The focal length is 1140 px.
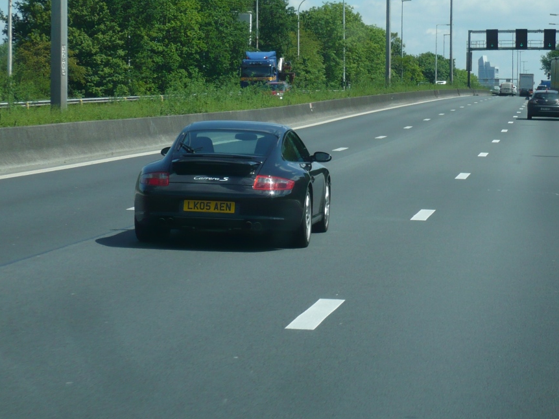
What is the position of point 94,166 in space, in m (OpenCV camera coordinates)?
(-3.61, -0.85, 22.14)

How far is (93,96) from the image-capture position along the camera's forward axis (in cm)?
7601

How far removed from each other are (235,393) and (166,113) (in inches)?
1127

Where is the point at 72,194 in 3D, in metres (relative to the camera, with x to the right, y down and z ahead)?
(-2.99, -0.21, 16.38)

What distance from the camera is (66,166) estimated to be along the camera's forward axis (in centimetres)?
2174

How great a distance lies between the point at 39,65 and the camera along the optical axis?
229 feet

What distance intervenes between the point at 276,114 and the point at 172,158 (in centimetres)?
3002

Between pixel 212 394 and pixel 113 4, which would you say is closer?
pixel 212 394

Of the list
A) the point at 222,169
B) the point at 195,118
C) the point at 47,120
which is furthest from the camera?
the point at 195,118

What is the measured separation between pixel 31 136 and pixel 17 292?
13.2 metres

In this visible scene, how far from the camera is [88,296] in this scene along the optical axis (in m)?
8.29

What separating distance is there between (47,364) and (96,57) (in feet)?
231

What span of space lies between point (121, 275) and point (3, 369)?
3.27m

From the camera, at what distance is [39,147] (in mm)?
21614

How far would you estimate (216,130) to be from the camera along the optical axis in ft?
37.4

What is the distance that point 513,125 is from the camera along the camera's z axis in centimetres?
4427

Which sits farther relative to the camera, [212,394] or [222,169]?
[222,169]

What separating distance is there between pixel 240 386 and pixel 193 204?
5065mm

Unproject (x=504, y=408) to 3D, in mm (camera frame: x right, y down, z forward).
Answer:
(1070, 950, 5470)

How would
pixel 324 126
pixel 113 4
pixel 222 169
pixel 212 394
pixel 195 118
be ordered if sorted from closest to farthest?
pixel 212 394 → pixel 222 169 → pixel 195 118 → pixel 324 126 → pixel 113 4

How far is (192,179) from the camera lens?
424 inches

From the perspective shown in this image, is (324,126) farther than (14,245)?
Yes

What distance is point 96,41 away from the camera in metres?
75.3
